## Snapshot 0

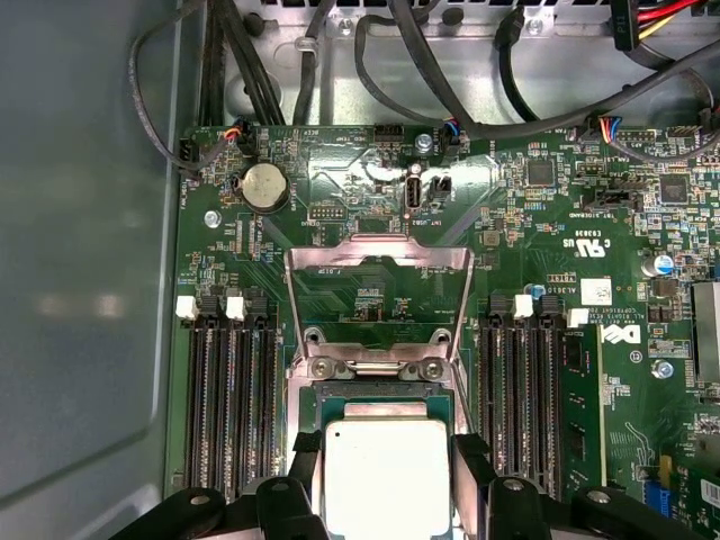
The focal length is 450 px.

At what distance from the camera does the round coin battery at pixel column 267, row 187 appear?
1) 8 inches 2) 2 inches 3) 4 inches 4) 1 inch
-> 1)
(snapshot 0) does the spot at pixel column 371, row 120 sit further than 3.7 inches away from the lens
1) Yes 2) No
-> 1)
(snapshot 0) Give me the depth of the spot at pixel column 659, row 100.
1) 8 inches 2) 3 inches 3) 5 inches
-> 1)
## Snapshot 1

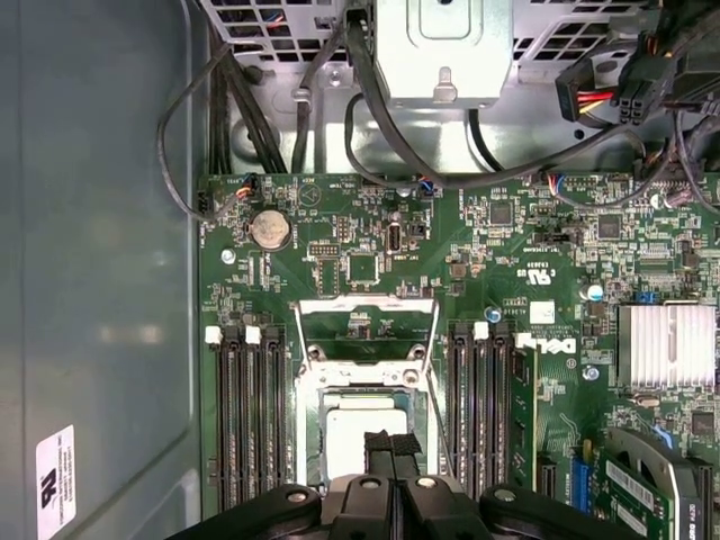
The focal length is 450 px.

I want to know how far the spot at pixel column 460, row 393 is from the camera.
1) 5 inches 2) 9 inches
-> 2)
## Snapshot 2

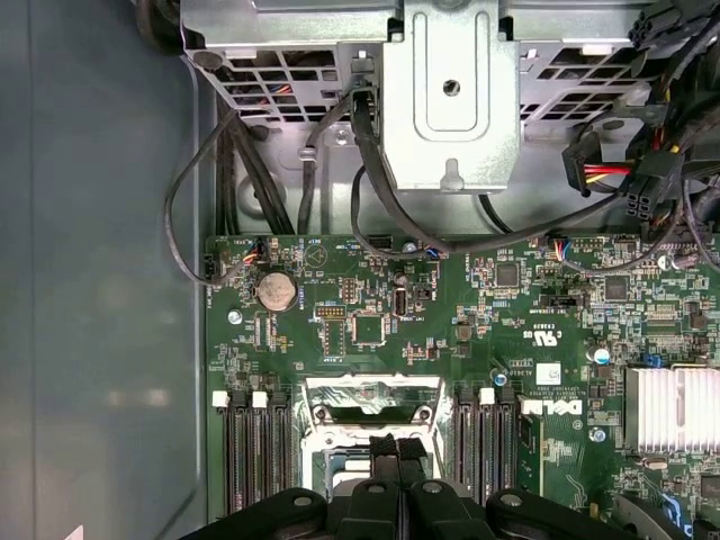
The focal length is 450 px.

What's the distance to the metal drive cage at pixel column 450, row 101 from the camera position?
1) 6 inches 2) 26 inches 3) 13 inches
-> 1)
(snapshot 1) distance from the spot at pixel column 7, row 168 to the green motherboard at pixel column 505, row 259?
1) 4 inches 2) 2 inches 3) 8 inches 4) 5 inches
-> 3)
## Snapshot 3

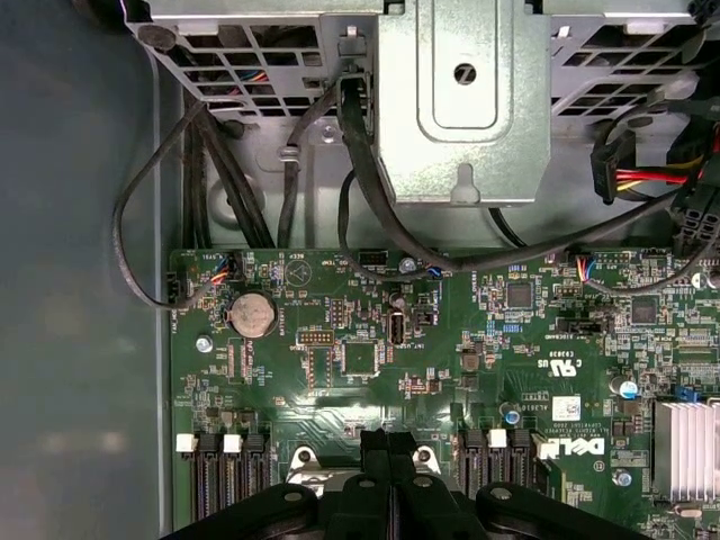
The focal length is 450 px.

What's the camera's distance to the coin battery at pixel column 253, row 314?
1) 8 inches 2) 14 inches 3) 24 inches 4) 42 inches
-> 1)
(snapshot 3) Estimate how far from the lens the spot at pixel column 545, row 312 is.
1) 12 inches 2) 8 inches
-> 2)
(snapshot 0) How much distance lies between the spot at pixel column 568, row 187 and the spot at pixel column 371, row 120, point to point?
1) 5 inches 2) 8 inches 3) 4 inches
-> 3)
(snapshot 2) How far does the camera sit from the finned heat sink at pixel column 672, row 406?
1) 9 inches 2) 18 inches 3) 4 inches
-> 1)
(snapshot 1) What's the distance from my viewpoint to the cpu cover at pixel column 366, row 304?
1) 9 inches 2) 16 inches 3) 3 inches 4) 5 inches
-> 1)
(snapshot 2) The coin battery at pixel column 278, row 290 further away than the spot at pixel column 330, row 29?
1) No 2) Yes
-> 2)
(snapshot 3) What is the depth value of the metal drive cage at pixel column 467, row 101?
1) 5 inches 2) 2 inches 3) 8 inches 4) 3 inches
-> 1)
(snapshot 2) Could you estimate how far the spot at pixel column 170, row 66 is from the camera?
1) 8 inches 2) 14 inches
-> 1)
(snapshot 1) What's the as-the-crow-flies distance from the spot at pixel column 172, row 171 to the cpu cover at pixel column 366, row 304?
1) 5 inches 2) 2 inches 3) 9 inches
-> 1)
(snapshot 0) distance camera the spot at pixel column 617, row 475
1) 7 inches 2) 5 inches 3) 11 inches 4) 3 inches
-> 1)
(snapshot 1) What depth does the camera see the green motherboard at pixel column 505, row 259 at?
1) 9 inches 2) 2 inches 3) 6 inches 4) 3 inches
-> 1)
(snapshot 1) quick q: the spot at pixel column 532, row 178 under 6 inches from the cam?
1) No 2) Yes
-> 1)
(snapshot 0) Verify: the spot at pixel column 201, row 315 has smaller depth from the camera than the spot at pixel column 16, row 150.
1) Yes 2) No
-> 2)
